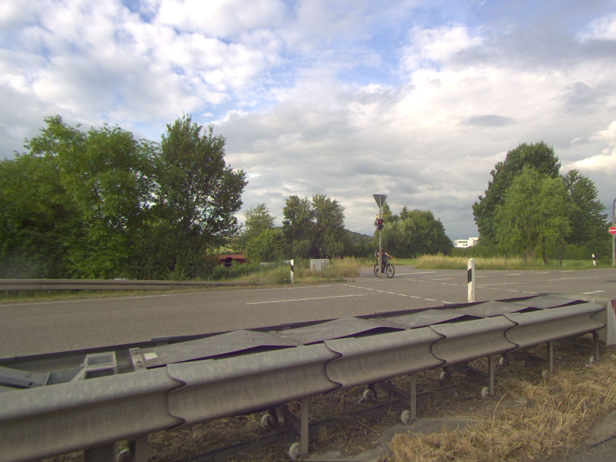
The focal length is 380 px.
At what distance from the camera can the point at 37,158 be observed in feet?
49.6

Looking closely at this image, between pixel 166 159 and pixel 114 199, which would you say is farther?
pixel 166 159

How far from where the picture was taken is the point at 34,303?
10.5m

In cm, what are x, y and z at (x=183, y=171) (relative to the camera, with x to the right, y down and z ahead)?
(-496, -228, 1525)

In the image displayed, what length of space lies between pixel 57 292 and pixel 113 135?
5.68 m

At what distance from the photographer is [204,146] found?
16.5m

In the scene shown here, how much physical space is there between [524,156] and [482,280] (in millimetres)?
28530

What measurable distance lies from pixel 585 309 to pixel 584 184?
40151mm

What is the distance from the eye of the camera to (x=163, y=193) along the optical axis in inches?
604

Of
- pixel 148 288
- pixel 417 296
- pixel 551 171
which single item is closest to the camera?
pixel 417 296

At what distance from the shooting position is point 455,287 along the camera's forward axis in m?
13.0

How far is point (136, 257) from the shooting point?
649 inches

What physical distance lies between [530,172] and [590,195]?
254 inches

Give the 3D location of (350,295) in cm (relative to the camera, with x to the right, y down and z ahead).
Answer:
(123, 181, 1093)

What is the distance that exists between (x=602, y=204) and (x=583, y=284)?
29.8m

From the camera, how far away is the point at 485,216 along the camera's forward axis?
127 feet

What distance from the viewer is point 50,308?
31.2 ft

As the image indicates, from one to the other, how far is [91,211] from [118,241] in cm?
158

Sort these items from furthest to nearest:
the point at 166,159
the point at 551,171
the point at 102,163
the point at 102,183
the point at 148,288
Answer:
the point at 551,171 → the point at 166,159 → the point at 102,163 → the point at 102,183 → the point at 148,288

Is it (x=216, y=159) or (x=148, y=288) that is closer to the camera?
(x=148, y=288)

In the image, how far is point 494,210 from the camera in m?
37.6

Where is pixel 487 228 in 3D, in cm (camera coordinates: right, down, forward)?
(1913, -24, 3976)

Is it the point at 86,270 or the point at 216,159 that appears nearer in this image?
the point at 86,270
